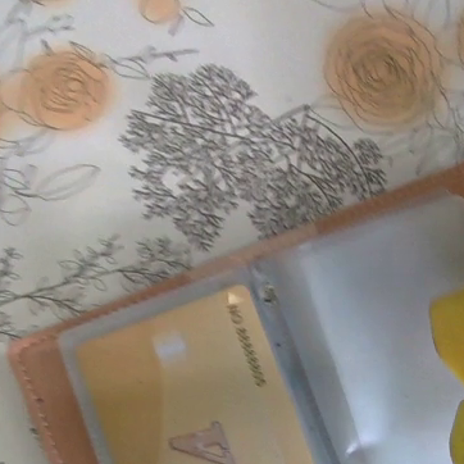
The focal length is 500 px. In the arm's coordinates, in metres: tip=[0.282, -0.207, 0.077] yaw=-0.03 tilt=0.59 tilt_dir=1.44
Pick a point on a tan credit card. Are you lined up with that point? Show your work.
Tan credit card: pixel (192, 403)
Where the gripper would land: (189, 387)
Error right in the image ≈ 0.001 m
Error up in the image ≈ -0.004 m
Image right, in the arm's axes = (cos(yaw), sin(yaw)) = (cos(-0.03), sin(-0.03)) = (1.000, -0.030)
Image up, in the arm's axes = (-sin(yaw), cos(yaw)) = (0.030, 1.000)
Move = error right * image right + error up * image up = 0.001 * (1.000, -0.030) + (-0.004) * (0.030, 1.000) = (0.001, -0.004) m
Target = tip + move = (0.282, -0.207) + (0.001, -0.004) = (0.283, -0.211) m
Distance to move = sqrt(0.001^2 + (-0.004)^2) = 0.004 m
Lined up (within 0.02 m)? 0.004 < 0.02, so yes
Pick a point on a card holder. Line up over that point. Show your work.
Card holder: pixel (260, 403)
Where the gripper would land: (189, 387)
Error right in the image ≈ 0.021 m
Error up in the image ≈ -0.004 m
Image right, in the arm's axes = (cos(yaw), sin(yaw)) = (cos(-0.03), sin(-0.03)) = (1.000, -0.030)
Image up, in the arm's axes = (-sin(yaw), cos(yaw)) = (0.030, 1.000)
Move = error right * image right + error up * image up = 0.021 * (1.000, -0.030) + (-0.004) * (0.030, 1.000) = (0.021, -0.005) m
Target = tip + move = (0.282, -0.207) + (0.021, -0.005) = (0.303, -0.212) m
Distance to move = sqrt(0.021^2 + (-0.005)^2) = 0.022 m
Lined up already (within 0.02 m)? 0.022 >= 0.02, so no
